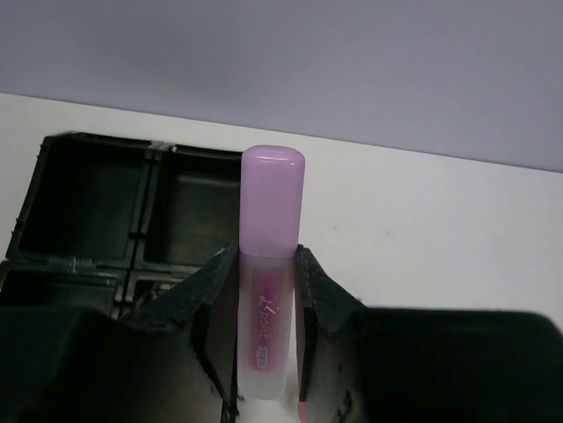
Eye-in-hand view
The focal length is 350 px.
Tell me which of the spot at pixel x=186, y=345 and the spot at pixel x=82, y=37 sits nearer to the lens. The spot at pixel x=186, y=345
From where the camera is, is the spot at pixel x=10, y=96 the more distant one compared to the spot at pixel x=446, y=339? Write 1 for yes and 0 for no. 1
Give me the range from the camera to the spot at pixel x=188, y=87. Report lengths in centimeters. 45.4 centimetres
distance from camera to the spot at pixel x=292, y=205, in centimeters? 13.5 centimetres
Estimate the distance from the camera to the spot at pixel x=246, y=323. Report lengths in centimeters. 14.8 centimetres
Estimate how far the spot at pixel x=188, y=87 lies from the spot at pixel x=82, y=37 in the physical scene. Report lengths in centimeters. 12.7 centimetres
